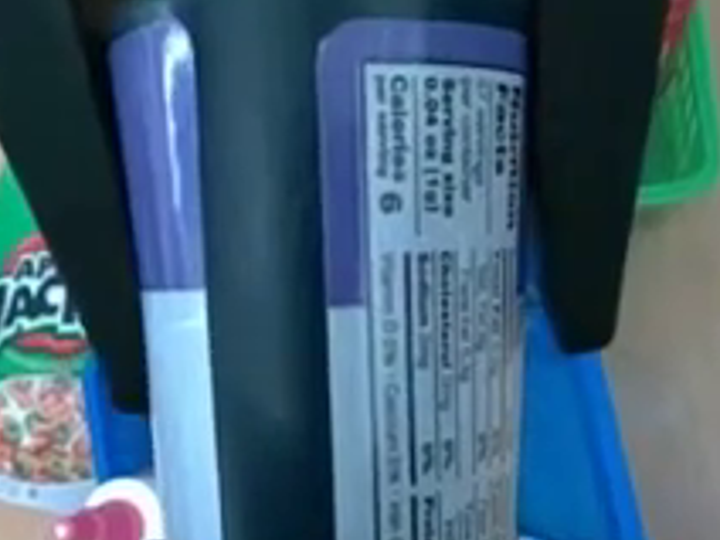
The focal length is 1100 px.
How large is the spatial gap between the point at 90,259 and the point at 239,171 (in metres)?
0.021

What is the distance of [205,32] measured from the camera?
0.072 m

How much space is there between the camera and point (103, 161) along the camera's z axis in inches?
3.31

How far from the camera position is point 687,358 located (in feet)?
1.050

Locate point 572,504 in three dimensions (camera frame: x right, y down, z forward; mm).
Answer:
(60, 68, 319)

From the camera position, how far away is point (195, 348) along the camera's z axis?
0.242 feet

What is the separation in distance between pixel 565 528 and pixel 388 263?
0.865ft

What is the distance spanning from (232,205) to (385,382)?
0.015 meters

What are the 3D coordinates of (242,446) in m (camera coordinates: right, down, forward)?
(-0.008, 0.012, 0.073)

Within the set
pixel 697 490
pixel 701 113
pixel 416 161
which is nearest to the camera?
pixel 416 161

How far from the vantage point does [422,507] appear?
0.074 meters

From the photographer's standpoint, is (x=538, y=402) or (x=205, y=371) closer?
(x=205, y=371)

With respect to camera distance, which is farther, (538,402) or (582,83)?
(538,402)

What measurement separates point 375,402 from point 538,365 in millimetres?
266

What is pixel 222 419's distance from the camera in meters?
0.073

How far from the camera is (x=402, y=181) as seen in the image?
0.072 metres

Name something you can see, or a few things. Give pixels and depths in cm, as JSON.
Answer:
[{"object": "green pouch", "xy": [25, 399], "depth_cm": 34.6}, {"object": "dark blue bottle", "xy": [344, 416], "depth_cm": 7.2}]

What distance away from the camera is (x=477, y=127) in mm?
75
